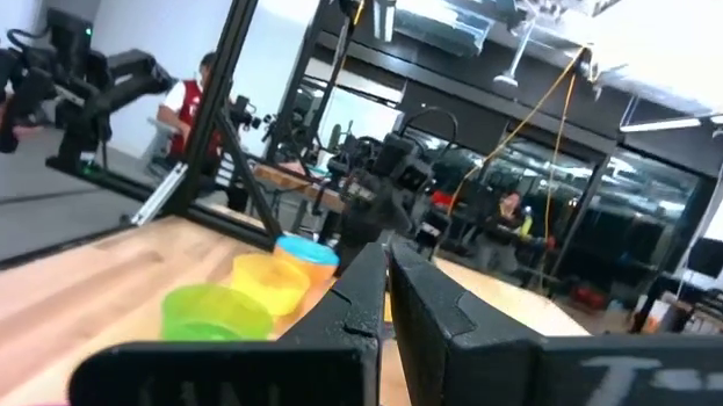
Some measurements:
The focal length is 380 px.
farther one between pixel (598, 21) and pixel (597, 200):
pixel (597, 200)
farther one between pixel (576, 281) and pixel (673, 305):
pixel (576, 281)
camera depth of pixel (547, 74) (m):
4.3
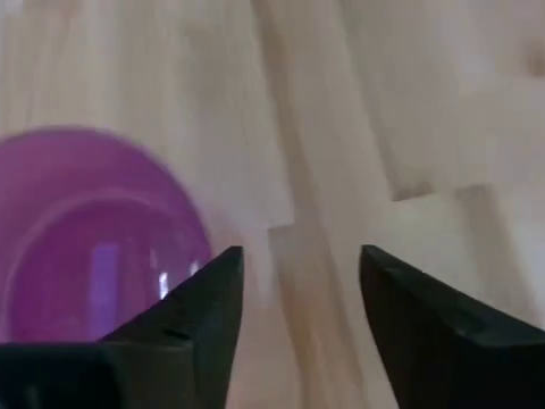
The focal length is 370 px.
farther one between pixel (81, 136) and pixel (444, 309):
pixel (81, 136)
farther one between pixel (98, 278) and pixel (61, 98):
pixel (61, 98)
camera depth of pixel (362, 265) (m):
0.1
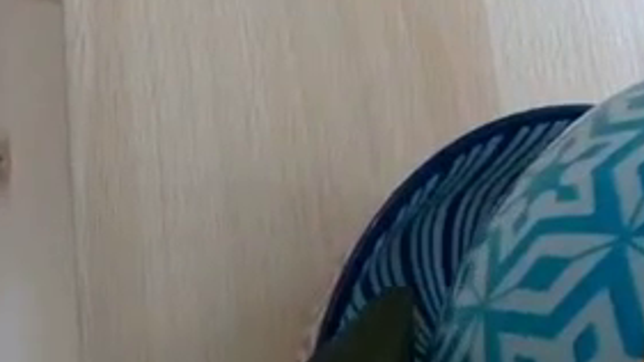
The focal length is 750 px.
farther one between pixel (464, 225) and pixel (546, 154):
pixel (464, 225)
farther one between pixel (580, 182) and pixel (237, 214):
pixel (237, 214)
camera depth of pixel (161, 17) (m):
0.2
